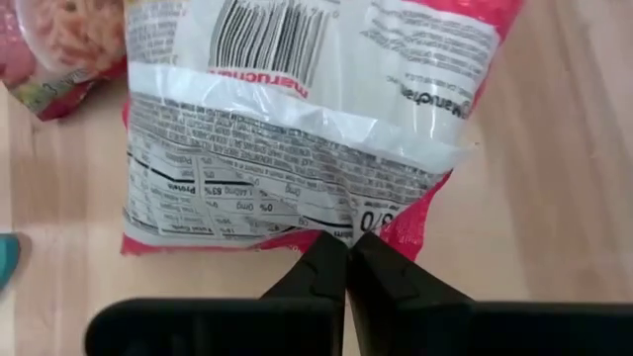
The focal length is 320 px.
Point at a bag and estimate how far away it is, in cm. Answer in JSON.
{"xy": [304, 97], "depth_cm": 8.5}
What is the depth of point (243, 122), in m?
0.085
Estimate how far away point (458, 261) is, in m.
0.127
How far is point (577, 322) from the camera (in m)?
0.035
